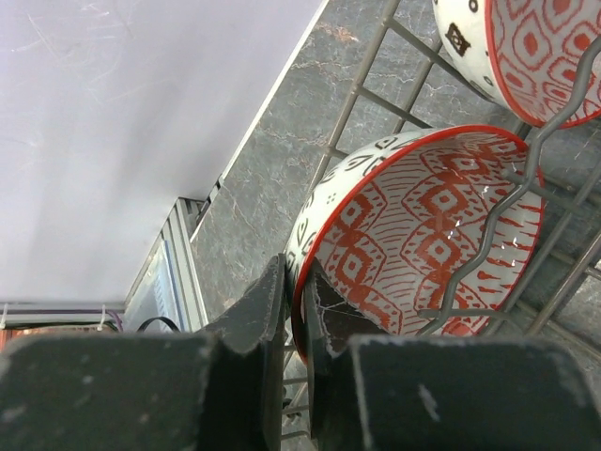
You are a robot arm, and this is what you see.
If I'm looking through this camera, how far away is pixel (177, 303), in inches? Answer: 19.5in.
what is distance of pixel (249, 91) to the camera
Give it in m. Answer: 0.465m.
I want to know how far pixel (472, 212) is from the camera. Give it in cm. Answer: 16.9cm.
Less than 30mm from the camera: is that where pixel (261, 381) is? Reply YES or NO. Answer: NO.
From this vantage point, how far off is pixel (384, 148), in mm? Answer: 122mm.
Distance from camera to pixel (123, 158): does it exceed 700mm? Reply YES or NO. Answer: NO.
